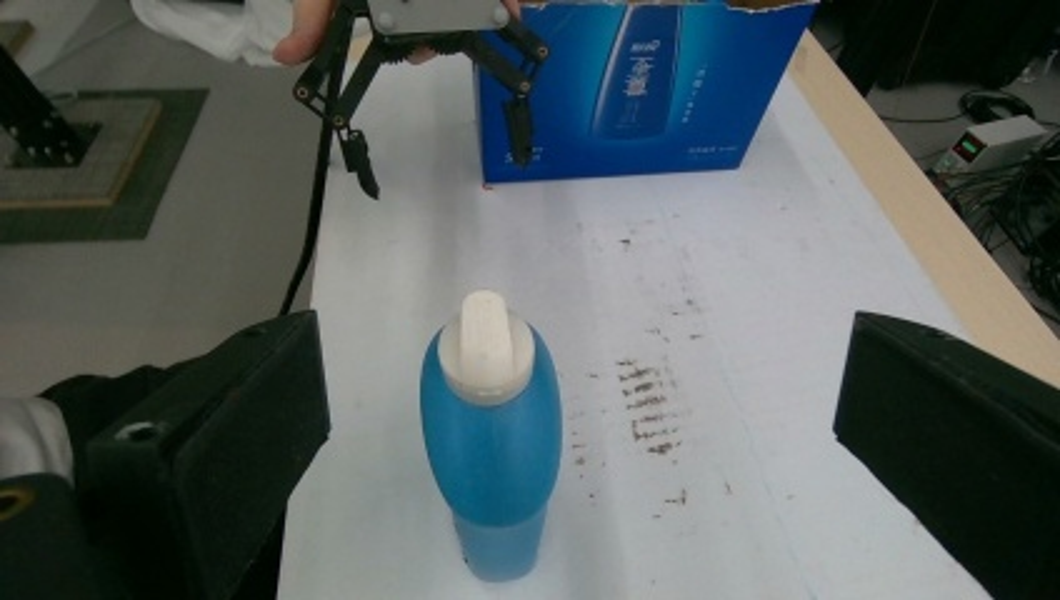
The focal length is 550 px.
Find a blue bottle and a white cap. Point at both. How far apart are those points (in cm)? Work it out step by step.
Blue bottle: pixel (488, 381), depth ≈ 17.6 cm
White cap: pixel (488, 338), depth ≈ 17.5 cm
Difference in the image plane ≈ 1.4 cm
Depth difference = 17.6 - 17.5 = 0.1 cm
Total distance = √(difference in the image plane² + depth difference²) = √(1.4² + 0.1²) = 1.4 cm
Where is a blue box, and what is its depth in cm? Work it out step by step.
Pixel: (661, 73)
Opposite edges: (479, 95), (779, 79)
Apparent span = √((779 - 479)² + (95 - 79)²) = 300 px
Physical span ≈ 24.2 cm
Depth = focal length · physical span / apparent span = 550 · 24.2 / 300 = 44.4 cm
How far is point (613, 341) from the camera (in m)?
0.41
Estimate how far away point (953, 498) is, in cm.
7.1
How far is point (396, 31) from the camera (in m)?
0.28
